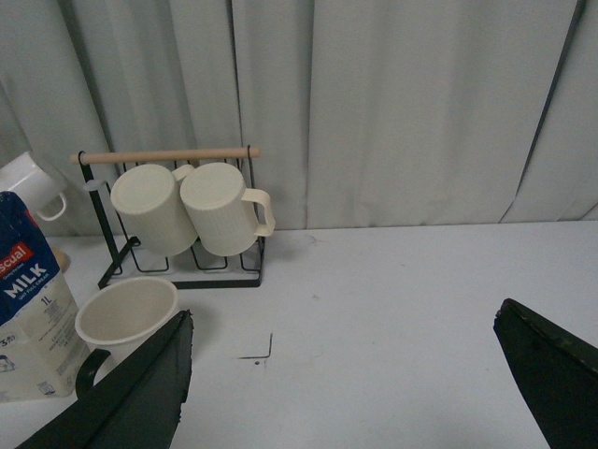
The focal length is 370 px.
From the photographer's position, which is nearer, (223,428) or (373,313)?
(223,428)

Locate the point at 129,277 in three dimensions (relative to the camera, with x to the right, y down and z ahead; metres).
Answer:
(-0.250, 0.071, 0.546)

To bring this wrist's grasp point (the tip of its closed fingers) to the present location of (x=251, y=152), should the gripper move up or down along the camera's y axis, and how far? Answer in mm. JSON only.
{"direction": "up", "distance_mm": 122}

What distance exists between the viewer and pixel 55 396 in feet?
1.247

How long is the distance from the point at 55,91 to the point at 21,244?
0.279 meters

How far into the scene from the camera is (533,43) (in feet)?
1.529

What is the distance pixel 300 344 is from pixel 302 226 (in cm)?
26.0

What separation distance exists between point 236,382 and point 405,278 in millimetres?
275

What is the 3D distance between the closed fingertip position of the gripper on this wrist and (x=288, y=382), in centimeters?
31.6

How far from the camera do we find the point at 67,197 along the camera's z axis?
1.963ft

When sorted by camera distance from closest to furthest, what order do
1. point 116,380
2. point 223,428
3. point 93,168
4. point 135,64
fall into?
point 116,380 < point 223,428 < point 135,64 < point 93,168

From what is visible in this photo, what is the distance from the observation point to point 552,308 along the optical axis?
473mm

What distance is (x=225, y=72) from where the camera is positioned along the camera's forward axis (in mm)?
477

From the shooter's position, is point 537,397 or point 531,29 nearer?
point 537,397

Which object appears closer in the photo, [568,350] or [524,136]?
[568,350]

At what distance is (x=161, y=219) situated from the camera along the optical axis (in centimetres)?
43.2

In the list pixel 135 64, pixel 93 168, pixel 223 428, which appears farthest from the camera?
pixel 93 168

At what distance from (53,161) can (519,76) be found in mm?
671

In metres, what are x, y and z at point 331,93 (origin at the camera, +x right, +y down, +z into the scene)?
(0.043, -0.182, 0.497)

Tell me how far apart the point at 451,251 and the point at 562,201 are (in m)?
0.221

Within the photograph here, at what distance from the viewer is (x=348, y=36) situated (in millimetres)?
458

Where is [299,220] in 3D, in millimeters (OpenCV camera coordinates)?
(0, -15, 639)

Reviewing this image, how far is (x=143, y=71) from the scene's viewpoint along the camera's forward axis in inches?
18.65

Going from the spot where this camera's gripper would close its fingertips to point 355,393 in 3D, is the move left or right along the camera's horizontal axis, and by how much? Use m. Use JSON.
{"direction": "right", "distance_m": 0.049}

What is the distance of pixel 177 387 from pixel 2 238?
0.987 feet

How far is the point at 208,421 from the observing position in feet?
1.152

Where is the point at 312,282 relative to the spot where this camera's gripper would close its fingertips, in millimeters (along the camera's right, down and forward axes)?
(11, 53, 429)
